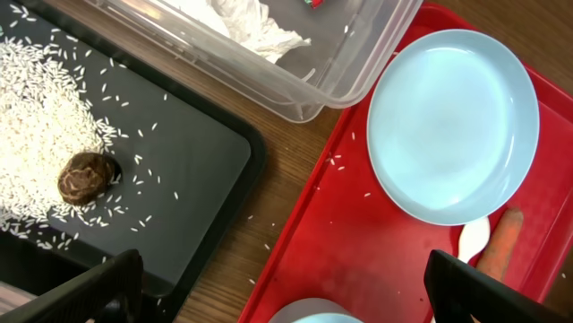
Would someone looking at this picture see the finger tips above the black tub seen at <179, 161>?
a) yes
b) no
b) no
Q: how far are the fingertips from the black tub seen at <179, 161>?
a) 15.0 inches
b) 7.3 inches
b) 7.3 inches
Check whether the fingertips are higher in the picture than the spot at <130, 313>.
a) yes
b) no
a) yes
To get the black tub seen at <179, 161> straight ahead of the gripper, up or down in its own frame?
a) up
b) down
b) down
